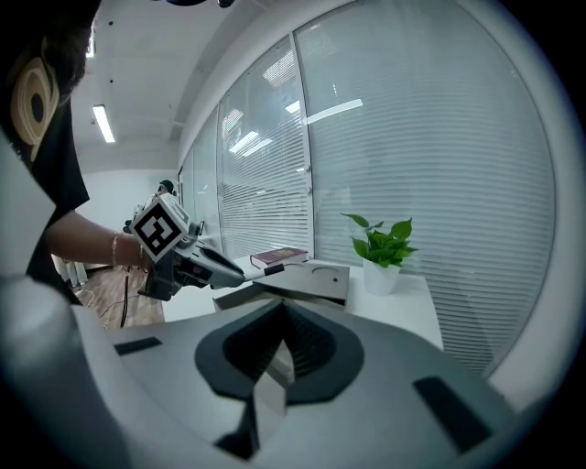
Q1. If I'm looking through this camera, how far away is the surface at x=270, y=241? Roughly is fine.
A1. It's 86 centimeters away.

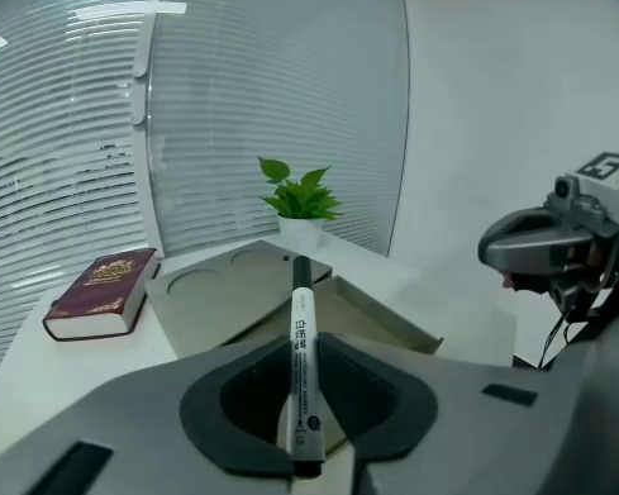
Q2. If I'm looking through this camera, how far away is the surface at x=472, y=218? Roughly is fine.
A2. It's 74 centimeters away.

